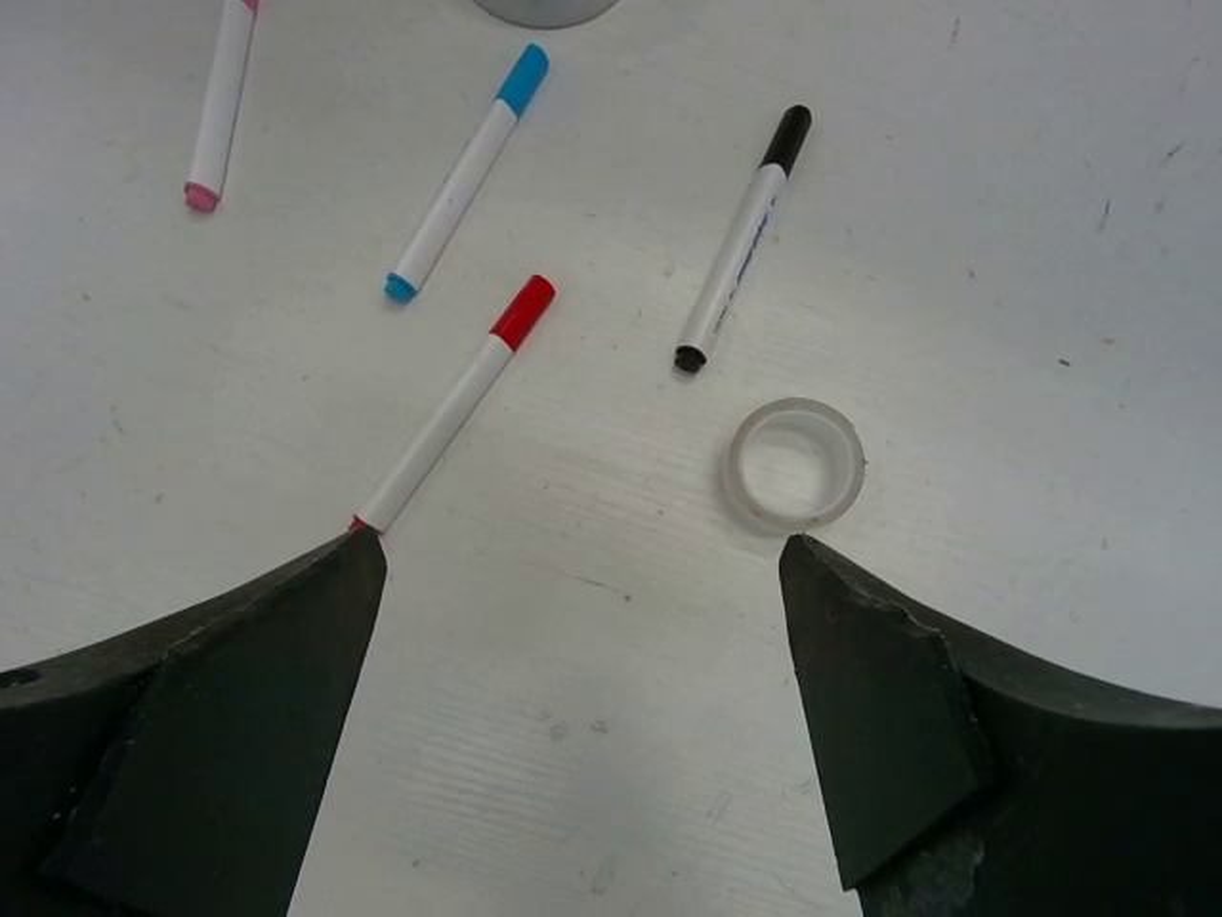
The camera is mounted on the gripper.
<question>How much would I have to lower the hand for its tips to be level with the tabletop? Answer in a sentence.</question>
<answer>To bring its tips level with the tabletop, the hand must descend 13.7 centimetres.</answer>
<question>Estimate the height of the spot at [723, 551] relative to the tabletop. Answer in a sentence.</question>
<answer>The spot at [723, 551] is 0.0 centimetres above the tabletop.</answer>
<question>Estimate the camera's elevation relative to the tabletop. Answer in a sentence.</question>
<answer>The camera is 28.7 centimetres above the tabletop.</answer>
